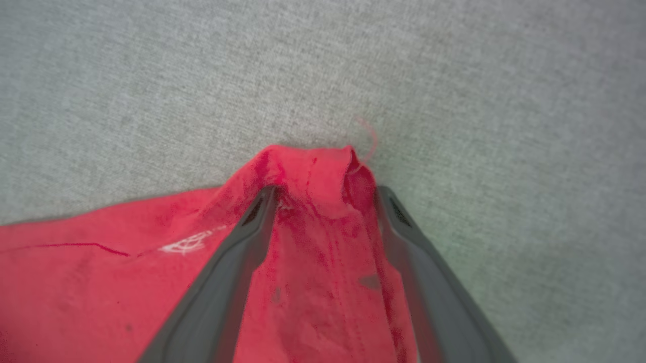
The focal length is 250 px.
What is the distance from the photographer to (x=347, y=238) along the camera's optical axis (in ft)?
0.329

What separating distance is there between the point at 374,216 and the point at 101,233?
0.117 m

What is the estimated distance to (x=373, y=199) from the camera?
9.9 centimetres

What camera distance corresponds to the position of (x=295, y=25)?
97 mm

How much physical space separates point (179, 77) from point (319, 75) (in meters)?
0.057

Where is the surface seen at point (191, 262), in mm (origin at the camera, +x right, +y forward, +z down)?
(-54, 102, 35)

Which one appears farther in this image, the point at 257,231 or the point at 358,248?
the point at 358,248

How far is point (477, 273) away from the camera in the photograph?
9.9 cm

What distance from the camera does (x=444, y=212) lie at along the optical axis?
9.8 cm

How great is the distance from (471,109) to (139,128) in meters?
0.135

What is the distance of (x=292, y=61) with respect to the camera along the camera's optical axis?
0.097 metres

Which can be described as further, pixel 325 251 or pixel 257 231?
pixel 325 251

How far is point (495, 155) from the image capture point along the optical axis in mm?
96

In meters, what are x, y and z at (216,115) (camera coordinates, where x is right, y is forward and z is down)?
(-0.042, 0.099, -0.025)

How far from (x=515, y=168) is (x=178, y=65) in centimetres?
14.2

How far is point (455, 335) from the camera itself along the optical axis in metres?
0.055

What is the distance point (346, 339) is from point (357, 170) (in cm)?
7.1

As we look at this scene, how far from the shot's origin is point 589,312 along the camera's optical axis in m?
0.099

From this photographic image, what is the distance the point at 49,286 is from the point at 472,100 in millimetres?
204

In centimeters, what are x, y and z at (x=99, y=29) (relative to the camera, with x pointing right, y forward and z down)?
(-9.5, 10.0, -6.4)

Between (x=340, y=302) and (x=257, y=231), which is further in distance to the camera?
(x=340, y=302)
